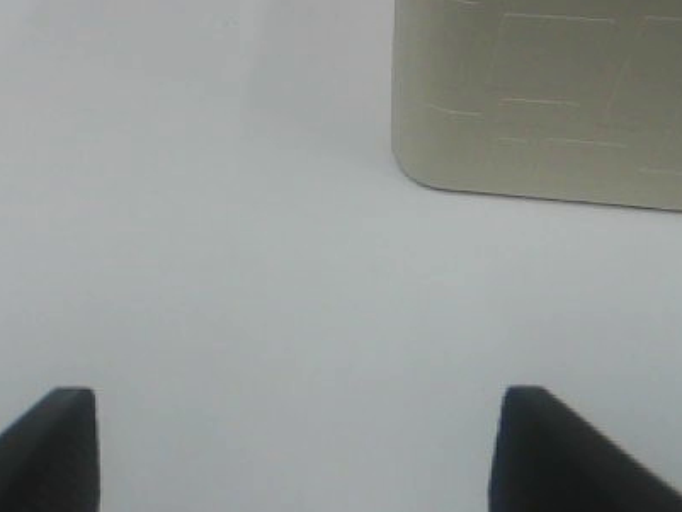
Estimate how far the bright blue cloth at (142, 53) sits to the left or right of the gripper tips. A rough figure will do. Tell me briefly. I can't spot any bright blue cloth.
